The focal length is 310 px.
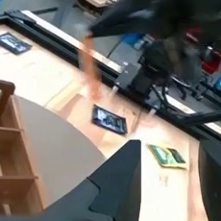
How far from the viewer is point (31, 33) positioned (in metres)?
0.770

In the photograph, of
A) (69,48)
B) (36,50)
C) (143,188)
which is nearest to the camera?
(143,188)

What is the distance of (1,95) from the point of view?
44.2 cm

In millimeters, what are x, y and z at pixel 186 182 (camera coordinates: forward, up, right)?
(581, -135, 146)

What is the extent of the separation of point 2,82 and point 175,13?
252mm

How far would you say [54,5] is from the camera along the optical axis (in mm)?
3606

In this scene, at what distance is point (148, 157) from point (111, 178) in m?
0.519

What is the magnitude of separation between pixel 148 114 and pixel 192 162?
161 mm

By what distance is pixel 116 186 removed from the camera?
71mm

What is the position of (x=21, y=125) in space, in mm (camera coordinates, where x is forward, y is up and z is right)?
(404, -18, -110)

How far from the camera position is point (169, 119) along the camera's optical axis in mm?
765

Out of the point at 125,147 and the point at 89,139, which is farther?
the point at 89,139

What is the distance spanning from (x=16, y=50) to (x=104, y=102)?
21.5 centimetres

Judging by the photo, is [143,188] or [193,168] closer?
[143,188]

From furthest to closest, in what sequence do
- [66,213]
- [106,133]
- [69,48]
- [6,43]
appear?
[69,48] → [6,43] → [106,133] → [66,213]

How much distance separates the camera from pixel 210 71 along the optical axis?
3.902m

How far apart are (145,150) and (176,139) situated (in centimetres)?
13.0

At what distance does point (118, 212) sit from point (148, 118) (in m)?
0.667

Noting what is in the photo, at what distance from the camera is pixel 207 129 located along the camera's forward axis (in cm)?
78.8

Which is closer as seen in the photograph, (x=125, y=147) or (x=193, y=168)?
(x=125, y=147)

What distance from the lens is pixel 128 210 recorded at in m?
0.076

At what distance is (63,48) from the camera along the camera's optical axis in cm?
78.2

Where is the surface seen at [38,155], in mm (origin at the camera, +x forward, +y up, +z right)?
(449, -62, -100)
